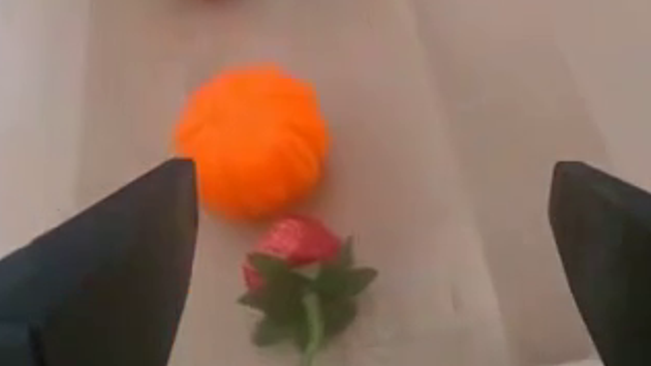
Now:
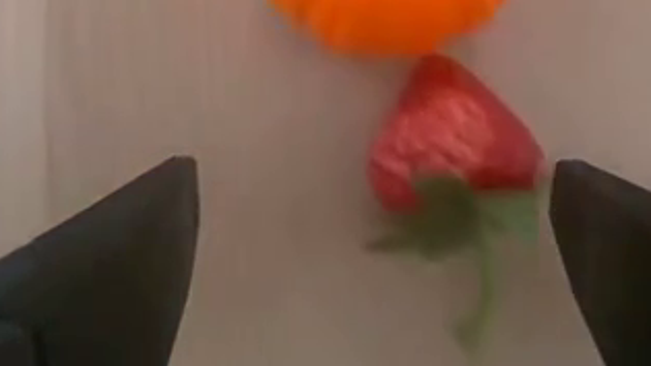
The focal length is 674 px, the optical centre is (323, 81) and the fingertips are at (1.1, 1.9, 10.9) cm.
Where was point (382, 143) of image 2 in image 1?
[247, 256]
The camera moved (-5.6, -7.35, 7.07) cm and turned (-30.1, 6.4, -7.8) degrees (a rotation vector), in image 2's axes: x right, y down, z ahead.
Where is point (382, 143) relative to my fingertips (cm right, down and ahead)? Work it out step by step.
Same point in image 1: (247, 256)
Lens distortion: small
Corrected for the turn = (247, 256) rotated by (30.1, -6.4, 7.8) degrees = (168, -124)
Parallax in y = -124 − 143 = -267 px
Pixels from centre = -124 − 81 = -205 px
Depth = (focal length × move down − pixels from centre × move ahead) / parallax = (674 × (-7.35) − (-205) × 7.07) / (-267) = (-4953.9 − (-1449.35)) / (-267) = -3504.55 / (-267) = 13.1 cm
Right of the camera = (x − centre x) × depth / focal length = (382 − 323) × 13.1 / 674 = 1.1 cm
Down from the camera = (y − centre y) × depth / focal length = (143 − 81) × 13.1 / 674 = 1.2 cm
Offset = (right, down, depth) − fingertips = (1.1, 1.2, 13.1) − (1.1, 1.9, 10.9) = (0.0, -0.7, 2.2) cm
Between the fingers? no
